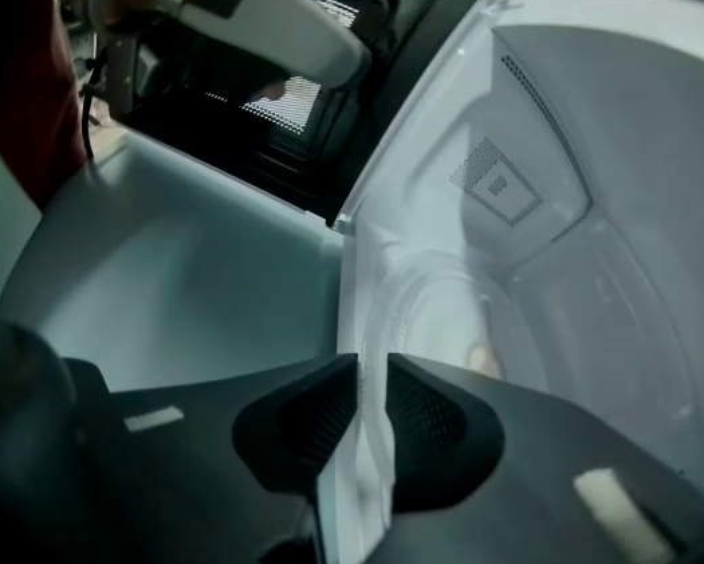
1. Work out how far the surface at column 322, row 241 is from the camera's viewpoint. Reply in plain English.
The surface at column 322, row 241 sits about 206 millimeters away.
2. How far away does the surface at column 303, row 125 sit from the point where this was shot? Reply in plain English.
The depth is 138 millimeters.
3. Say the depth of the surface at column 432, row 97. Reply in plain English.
93 millimeters or so.
